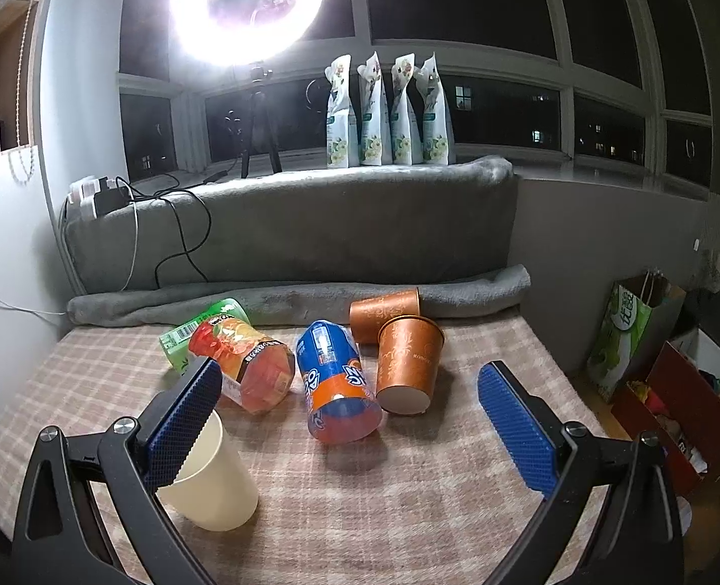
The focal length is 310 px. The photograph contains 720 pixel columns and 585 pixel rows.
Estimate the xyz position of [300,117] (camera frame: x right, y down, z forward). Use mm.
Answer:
(-224, -661, 1029)

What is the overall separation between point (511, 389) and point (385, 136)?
21.37 inches

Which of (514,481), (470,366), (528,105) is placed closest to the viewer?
(514,481)

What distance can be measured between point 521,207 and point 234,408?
47.2 centimetres

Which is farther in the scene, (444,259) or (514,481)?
(444,259)

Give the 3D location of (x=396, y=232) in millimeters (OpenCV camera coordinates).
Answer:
(52, -84, 430)

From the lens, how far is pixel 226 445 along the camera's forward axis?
0.174 m

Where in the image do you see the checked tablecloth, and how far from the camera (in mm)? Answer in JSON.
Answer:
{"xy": [396, 483], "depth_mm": 218}

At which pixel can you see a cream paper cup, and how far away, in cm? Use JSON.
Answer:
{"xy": [209, 479], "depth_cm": 15.2}

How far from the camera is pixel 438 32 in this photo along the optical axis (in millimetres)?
848

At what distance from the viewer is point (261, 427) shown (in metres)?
0.280

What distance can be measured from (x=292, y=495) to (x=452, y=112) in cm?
126.0

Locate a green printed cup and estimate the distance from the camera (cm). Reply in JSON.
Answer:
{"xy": [179, 342], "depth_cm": 31.8}

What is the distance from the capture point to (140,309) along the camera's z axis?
0.436 m

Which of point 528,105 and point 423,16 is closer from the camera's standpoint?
point 423,16

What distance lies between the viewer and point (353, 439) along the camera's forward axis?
263mm

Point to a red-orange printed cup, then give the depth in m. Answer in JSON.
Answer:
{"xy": [250, 373], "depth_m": 0.261}

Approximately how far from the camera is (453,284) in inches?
16.51

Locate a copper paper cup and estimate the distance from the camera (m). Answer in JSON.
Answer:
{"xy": [408, 363], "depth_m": 0.276}

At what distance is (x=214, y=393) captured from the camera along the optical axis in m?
0.100

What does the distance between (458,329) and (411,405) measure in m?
0.160

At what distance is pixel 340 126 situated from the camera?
51.2 cm

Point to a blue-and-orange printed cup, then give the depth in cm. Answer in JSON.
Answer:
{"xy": [338, 387], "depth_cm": 24.5}
